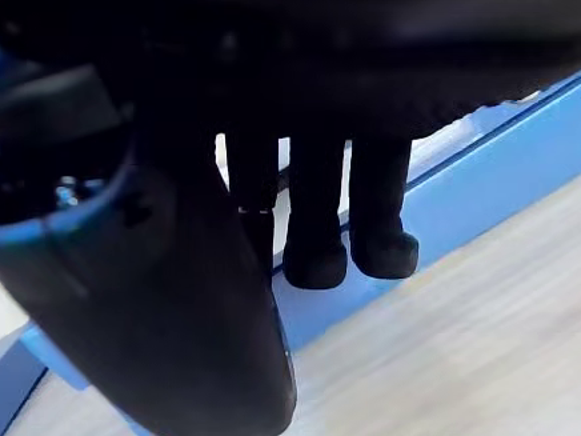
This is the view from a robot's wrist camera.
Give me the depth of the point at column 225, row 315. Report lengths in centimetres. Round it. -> It's roughly 6 cm from the lens.
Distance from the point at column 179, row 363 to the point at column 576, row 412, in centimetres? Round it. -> approx 9 cm
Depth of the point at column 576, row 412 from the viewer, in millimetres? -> Maybe 92 mm.
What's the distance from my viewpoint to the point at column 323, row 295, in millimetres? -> Roughly 159 mm from the viewpoint.
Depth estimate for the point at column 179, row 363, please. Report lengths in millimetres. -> Approximately 61 mm.
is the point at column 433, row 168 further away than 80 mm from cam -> yes
